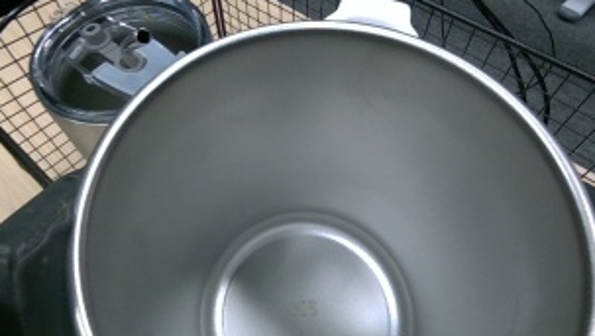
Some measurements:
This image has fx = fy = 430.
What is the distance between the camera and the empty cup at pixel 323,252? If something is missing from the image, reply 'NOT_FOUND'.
Approximately 10.8 centimetres.

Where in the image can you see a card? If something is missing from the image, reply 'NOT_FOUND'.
NOT_FOUND

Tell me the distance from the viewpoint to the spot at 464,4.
Its depth is about 143.9 centimetres.

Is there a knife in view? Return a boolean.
false

